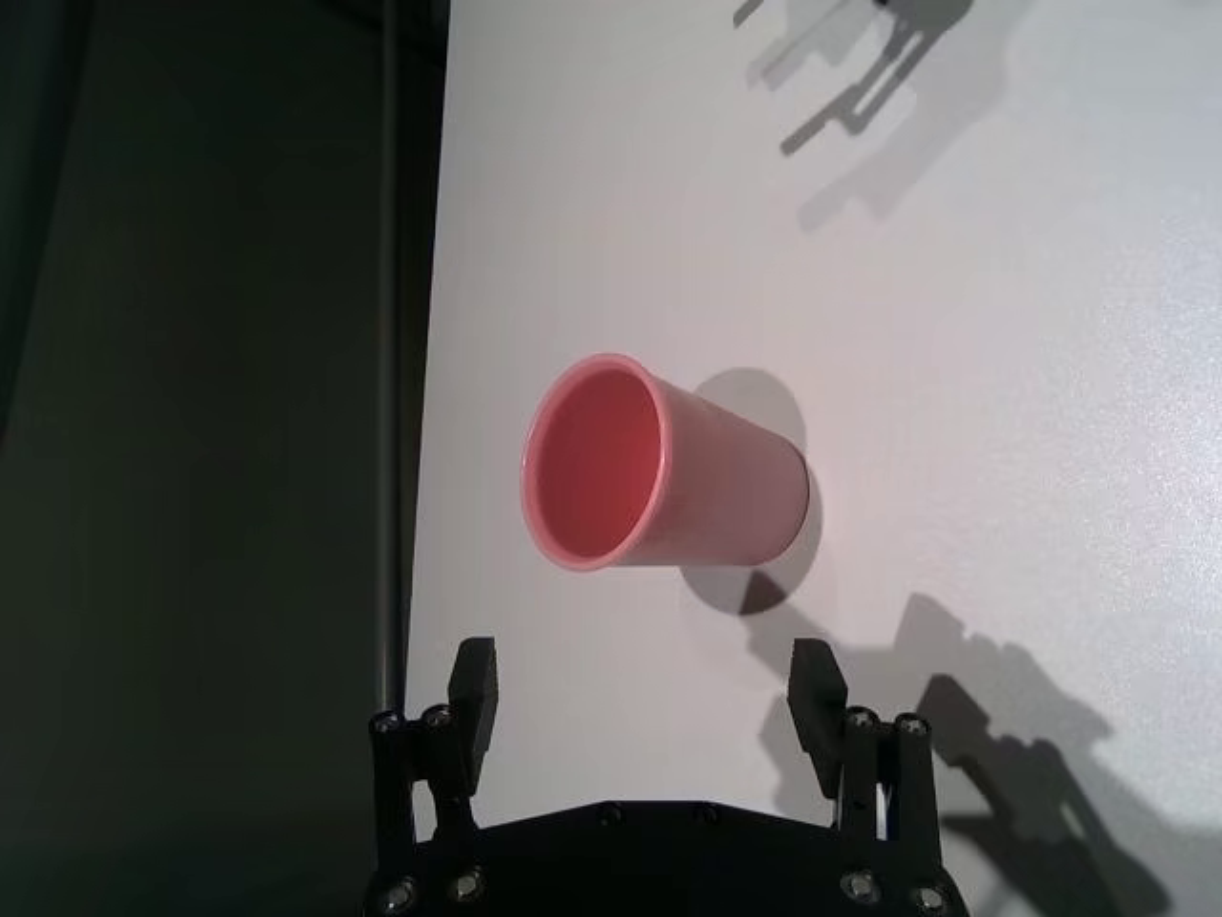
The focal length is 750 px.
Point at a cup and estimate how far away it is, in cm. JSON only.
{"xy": [669, 488], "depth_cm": 20.8}
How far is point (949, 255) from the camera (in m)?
0.243
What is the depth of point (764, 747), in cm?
26.2
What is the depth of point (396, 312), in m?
0.883
